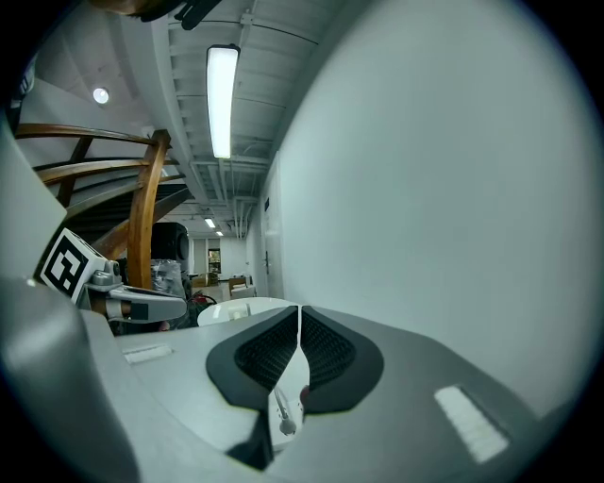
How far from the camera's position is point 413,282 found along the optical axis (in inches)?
11.15

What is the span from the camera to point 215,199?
2726mm

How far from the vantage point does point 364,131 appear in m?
0.38

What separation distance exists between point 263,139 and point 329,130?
1.37 m

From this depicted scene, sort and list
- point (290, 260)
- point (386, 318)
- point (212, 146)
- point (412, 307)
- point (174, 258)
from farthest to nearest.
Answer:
1. point (174, 258)
2. point (212, 146)
3. point (290, 260)
4. point (386, 318)
5. point (412, 307)

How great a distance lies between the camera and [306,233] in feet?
2.63

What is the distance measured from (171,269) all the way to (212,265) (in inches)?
99.69

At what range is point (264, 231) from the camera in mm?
2004

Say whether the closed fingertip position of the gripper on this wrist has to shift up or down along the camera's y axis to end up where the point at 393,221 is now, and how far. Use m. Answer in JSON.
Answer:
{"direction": "up", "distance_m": 0.098}

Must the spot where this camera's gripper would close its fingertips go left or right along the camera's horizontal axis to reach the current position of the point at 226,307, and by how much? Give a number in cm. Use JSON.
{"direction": "left", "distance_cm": 45.9}

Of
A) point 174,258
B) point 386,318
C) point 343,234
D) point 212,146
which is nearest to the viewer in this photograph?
point 386,318

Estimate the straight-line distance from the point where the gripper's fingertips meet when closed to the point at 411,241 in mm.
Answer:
334

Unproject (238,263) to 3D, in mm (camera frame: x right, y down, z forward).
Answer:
(-1720, 704, 3792)

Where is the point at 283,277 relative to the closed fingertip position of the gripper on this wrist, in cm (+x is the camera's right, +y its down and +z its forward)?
(-13.2, 28.1, 107.9)

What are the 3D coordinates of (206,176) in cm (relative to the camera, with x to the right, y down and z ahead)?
(-161.2, -106.1, 210.3)

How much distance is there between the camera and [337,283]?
0.56m

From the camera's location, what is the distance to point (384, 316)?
35.0 centimetres

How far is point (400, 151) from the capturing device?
0.29m

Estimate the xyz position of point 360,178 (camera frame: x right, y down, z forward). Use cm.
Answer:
(19.7, -19.6, 43.1)

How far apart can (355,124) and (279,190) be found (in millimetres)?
933

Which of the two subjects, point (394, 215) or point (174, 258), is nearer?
point (394, 215)

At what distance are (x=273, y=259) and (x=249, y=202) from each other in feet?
5.25

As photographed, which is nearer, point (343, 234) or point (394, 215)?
point (394, 215)

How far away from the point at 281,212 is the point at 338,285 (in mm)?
839

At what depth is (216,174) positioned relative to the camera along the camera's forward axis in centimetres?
181.1

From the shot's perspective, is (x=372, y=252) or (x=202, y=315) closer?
(x=372, y=252)

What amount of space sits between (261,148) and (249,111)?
573 millimetres
